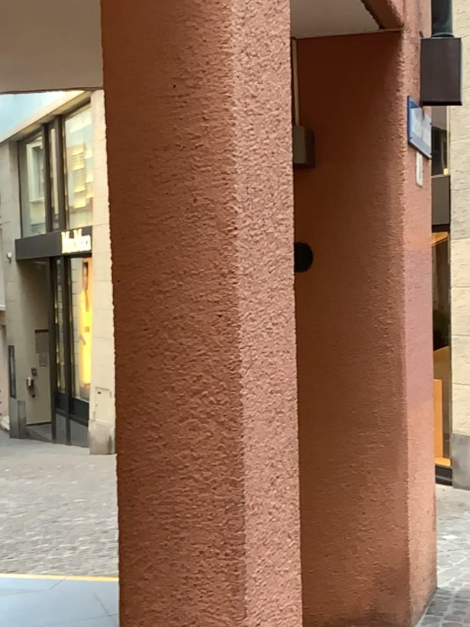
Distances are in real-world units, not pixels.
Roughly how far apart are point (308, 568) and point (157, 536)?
2.67 metres

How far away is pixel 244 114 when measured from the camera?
220 cm

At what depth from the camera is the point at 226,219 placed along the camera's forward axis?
2152 mm

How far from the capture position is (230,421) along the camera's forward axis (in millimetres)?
2158

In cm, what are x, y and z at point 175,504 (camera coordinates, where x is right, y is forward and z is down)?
(-13, 210, 41)

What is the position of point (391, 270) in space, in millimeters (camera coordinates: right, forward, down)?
(701, 4359, -194)

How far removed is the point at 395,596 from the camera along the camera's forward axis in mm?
4462

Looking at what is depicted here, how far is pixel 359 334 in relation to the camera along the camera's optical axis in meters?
4.43

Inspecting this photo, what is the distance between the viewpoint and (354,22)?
4.09m

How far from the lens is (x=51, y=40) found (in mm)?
4448

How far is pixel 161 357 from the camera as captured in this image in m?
2.09

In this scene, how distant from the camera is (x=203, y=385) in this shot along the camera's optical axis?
6.94 ft

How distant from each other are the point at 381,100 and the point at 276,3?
213 centimetres

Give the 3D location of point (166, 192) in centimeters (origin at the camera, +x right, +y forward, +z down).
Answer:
(-14, 207, -25)
